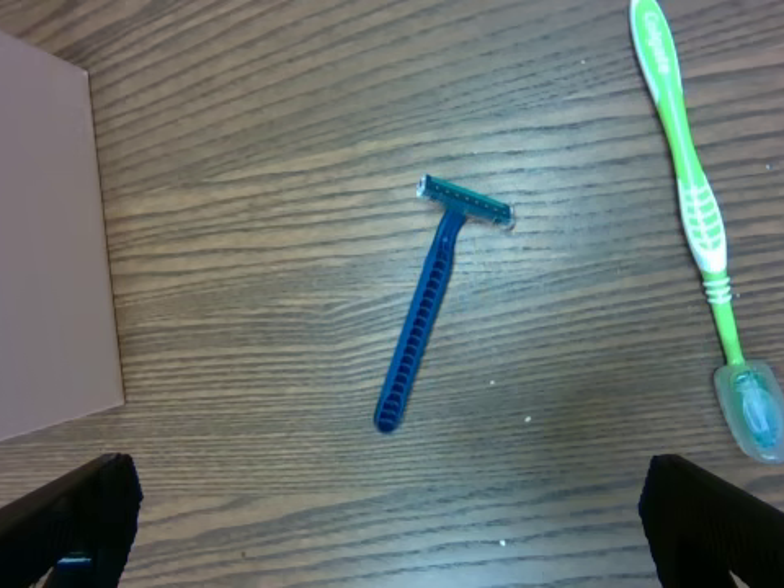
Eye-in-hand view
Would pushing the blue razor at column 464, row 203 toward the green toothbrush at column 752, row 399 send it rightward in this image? Yes.
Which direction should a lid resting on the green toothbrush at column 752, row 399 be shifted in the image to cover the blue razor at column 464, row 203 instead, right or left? Left.
